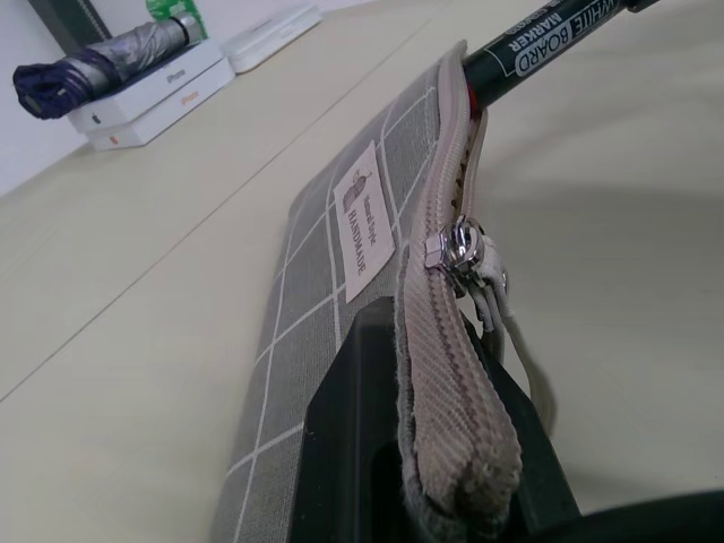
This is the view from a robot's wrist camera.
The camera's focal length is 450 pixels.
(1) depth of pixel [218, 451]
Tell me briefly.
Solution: Somewhere near 15 centimeters.
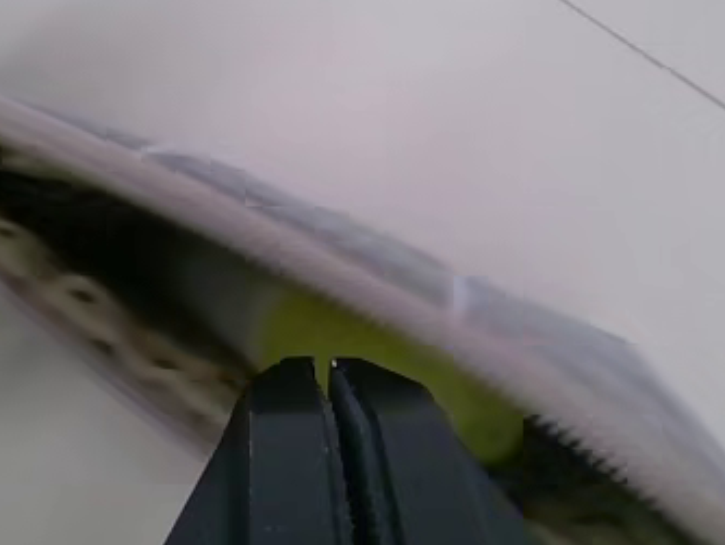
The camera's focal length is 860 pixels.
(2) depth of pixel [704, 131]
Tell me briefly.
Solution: Somewhere near 28 centimeters.
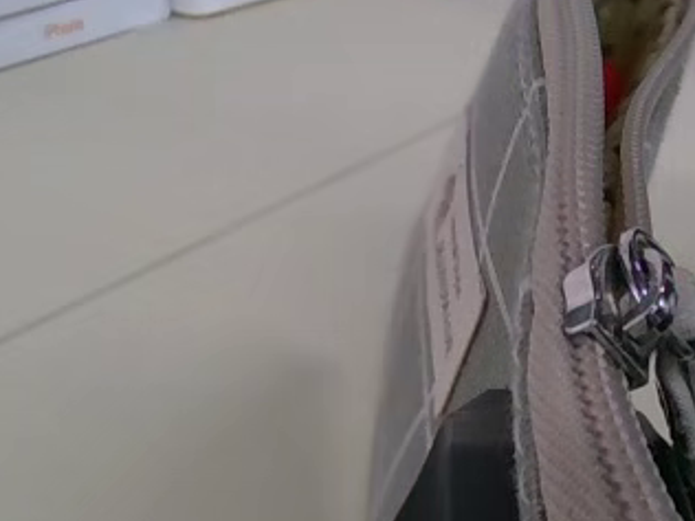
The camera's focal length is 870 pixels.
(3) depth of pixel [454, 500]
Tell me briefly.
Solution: Somewhere near 7 centimeters.
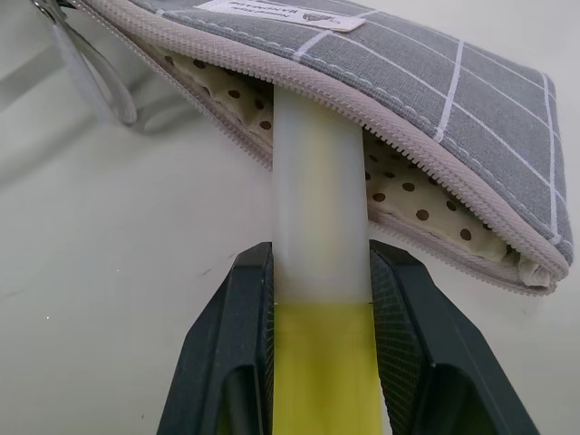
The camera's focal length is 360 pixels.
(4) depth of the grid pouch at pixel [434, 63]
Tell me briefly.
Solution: Somewhere near 11 centimeters.
